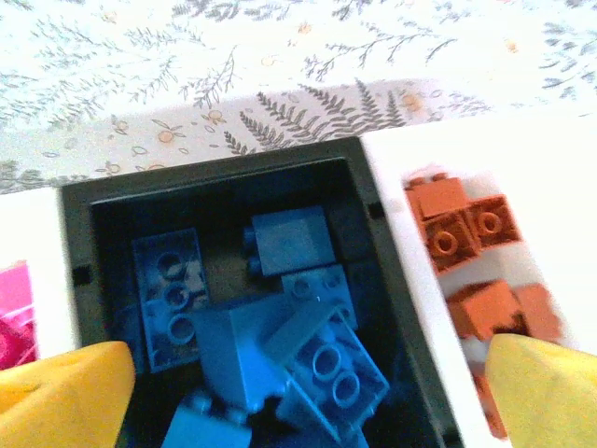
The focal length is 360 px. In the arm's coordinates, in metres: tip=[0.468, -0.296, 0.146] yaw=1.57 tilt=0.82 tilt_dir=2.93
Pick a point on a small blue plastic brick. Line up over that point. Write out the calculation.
Small blue plastic brick: pixel (286, 242)
Going straight down, the gripper lands at: (280, 356)
Error right in the image ≈ 0.007 m
Error up in the image ≈ 0.055 m
Image right, in the arm's axes = (cos(yaw), sin(yaw)) = (cos(1.57), sin(1.57)) = (0.001, 1.000)
Image up, in the arm's axes = (-sin(yaw), cos(yaw)) = (-1.000, 0.001)
Move = error right * image right + error up * image up = 0.007 * (0.001, 1.000) + 0.055 * (-1.000, 0.001) = (-0.055, 0.007) m
Target = tip + move = (0.468, -0.296) + (-0.055, 0.007) = (0.413, -0.289) m
Length of the move = sqrt((-0.055)^2 + 0.007^2) = 0.055 m
Lined up already (within 0.02 m)? 0.055 >= 0.02, so no
